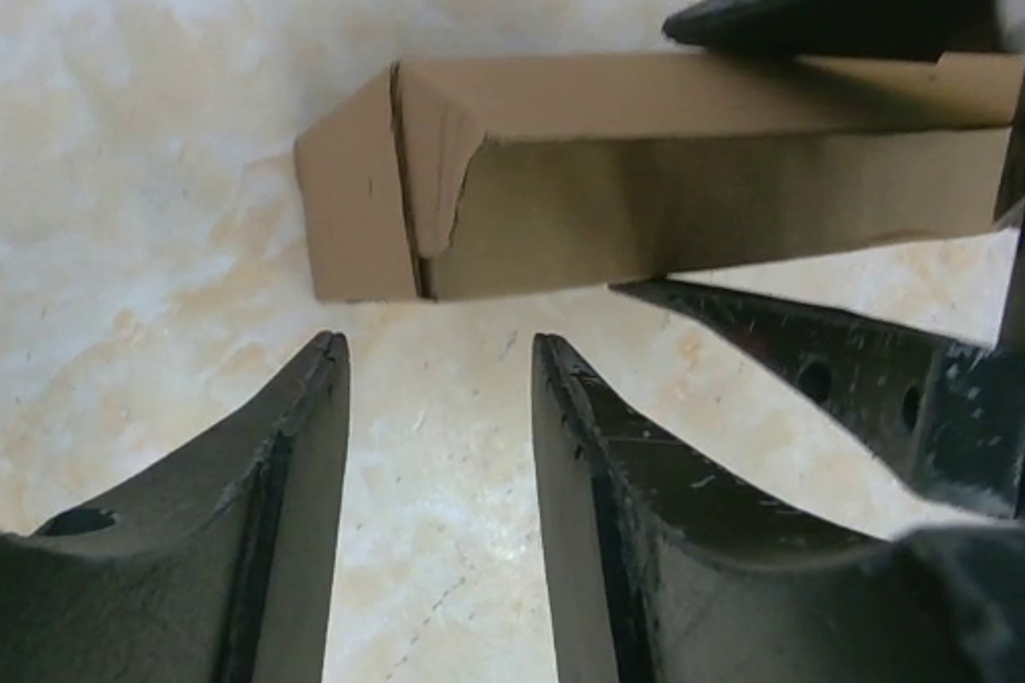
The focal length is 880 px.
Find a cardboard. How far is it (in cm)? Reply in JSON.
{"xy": [552, 172], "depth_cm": 17.1}
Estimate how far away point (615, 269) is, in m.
0.195
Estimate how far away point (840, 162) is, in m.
0.198
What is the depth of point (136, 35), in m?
0.254
